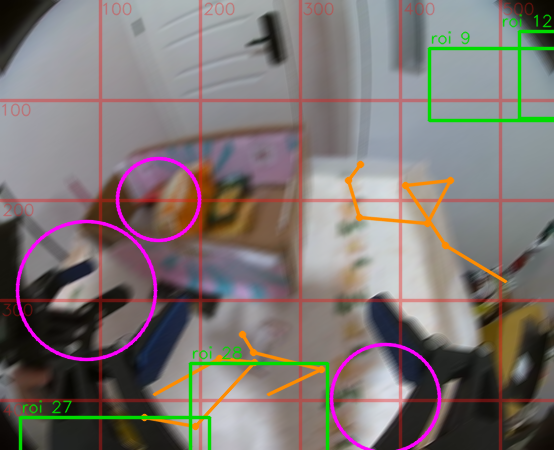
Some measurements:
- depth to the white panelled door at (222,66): 79.2 cm.
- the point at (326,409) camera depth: 14.4 cm.
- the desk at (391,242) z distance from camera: 23.5 cm.
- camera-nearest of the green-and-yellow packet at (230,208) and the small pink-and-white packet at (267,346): The small pink-and-white packet.
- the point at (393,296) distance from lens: 19.8 cm.
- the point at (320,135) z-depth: 107.9 cm.
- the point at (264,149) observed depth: 26.1 cm.
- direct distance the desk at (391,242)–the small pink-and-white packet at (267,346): 18.7 cm.
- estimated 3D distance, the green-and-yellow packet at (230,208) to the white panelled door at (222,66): 101.3 cm.
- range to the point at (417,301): 18.7 cm.
